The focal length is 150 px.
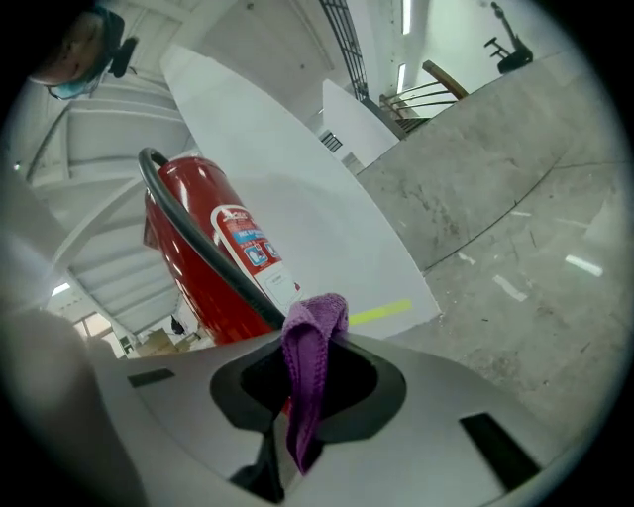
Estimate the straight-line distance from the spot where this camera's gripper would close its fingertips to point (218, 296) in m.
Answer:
0.081

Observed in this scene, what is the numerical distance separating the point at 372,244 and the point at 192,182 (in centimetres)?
23.8

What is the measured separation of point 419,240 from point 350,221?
22.6cm

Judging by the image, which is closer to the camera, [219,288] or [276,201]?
[219,288]

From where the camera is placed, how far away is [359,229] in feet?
0.679

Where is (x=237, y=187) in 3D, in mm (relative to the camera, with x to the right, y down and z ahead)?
(-161, -135, 270)

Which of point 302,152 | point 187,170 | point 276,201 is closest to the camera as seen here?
point 187,170

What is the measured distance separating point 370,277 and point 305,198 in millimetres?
158

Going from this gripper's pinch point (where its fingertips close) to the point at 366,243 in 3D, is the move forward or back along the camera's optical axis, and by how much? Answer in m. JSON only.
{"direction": "forward", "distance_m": 0.102}

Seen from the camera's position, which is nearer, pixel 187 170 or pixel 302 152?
pixel 187 170

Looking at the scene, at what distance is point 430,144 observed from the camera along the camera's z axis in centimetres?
23.9

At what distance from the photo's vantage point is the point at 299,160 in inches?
8.22

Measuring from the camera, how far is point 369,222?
7.85 inches

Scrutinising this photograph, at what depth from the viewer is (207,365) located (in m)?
0.050

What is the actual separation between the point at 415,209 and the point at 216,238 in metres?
0.378

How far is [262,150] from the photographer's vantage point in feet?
0.742

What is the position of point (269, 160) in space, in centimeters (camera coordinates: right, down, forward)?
(-7.9, -16.0, 22.7)

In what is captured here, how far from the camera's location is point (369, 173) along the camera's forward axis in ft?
1.037

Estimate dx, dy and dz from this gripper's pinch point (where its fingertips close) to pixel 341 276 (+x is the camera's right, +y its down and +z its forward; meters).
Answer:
(0.047, -0.016, 0.129)

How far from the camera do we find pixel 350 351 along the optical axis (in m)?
0.073

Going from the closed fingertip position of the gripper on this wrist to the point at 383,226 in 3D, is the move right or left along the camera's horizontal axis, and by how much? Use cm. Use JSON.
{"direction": "right", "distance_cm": 10.0}

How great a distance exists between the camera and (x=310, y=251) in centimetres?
24.4

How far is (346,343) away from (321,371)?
26mm

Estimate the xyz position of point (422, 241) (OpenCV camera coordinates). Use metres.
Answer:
(0.254, -0.030, 0.314)

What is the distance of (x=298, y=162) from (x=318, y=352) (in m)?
0.241

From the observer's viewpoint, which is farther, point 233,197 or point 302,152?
point 302,152

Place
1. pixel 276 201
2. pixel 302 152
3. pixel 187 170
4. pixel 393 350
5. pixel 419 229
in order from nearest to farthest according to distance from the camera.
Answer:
pixel 393 350, pixel 187 170, pixel 302 152, pixel 276 201, pixel 419 229
